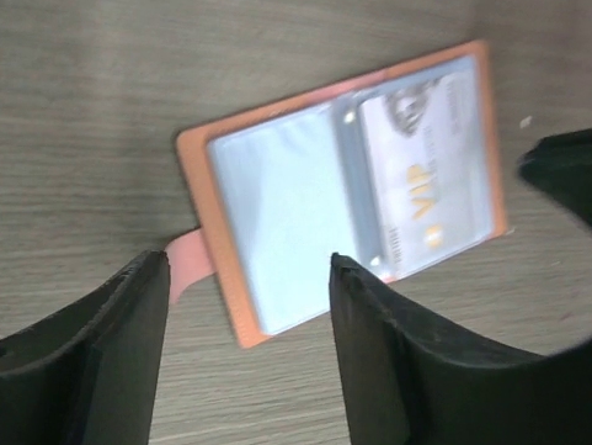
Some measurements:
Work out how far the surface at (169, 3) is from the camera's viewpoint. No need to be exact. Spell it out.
One hundred seventy-six millimetres
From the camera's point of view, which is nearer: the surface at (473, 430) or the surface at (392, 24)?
The surface at (473, 430)
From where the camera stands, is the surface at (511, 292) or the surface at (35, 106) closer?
The surface at (35, 106)
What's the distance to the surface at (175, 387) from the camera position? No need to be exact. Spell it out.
Two hundred seventeen millimetres
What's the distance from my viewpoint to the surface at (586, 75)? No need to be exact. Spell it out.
Two hundred eighty millimetres
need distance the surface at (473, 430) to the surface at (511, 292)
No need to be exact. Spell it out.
Two hundred sixty-five millimetres
